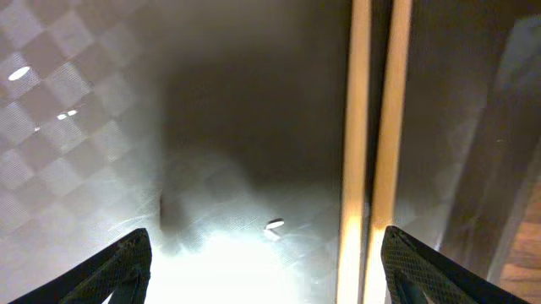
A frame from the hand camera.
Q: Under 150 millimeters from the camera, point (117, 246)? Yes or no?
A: Yes
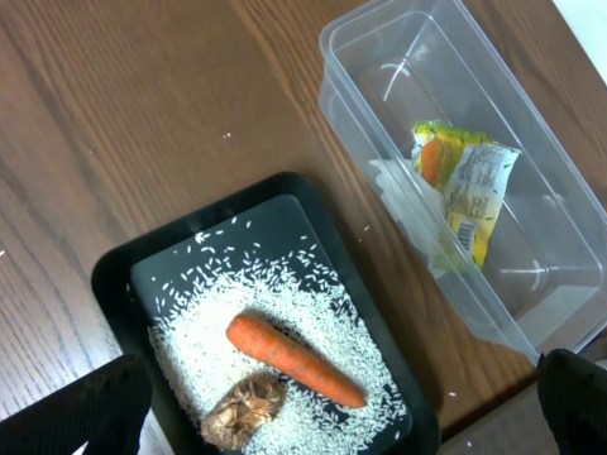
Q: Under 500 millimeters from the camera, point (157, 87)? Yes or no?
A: Yes
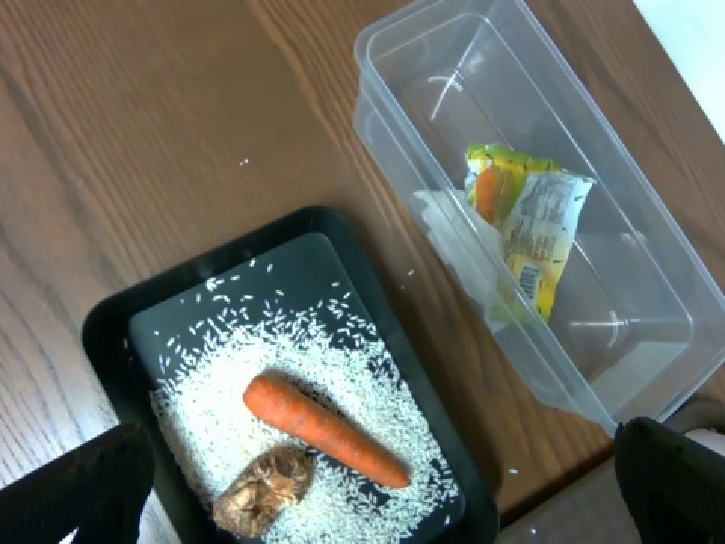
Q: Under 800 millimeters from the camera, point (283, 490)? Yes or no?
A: Yes
